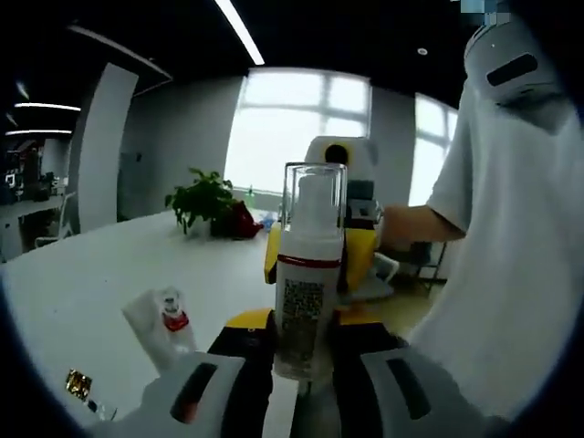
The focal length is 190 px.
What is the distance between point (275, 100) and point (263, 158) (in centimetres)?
81.1

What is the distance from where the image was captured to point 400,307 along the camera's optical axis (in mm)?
1709

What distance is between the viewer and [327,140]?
7.31 inches

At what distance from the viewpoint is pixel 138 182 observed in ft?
7.989

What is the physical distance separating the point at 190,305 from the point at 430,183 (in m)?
2.892

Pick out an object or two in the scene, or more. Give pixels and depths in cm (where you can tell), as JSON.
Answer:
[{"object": "white tube", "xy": [162, 322], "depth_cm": 19.2}, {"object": "worktop", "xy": [91, 274]}, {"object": "pump bottle", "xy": [308, 292], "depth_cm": 8.3}]

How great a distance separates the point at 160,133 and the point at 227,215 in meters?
2.599

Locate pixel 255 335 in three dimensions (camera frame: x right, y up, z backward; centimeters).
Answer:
(-1.9, -5.4, -7.7)

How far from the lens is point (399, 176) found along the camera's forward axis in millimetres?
2223

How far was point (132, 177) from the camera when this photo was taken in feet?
7.930

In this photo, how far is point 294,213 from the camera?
0.286 feet

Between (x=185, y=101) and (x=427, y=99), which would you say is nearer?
(x=427, y=99)

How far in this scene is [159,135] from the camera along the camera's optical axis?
2298 mm

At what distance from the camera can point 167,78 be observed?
204.9 centimetres

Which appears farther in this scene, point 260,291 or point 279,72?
point 279,72

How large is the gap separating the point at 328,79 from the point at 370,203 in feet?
8.790

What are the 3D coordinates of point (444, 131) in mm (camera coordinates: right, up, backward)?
(2201, 1293, -2012)

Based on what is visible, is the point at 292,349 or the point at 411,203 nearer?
the point at 292,349
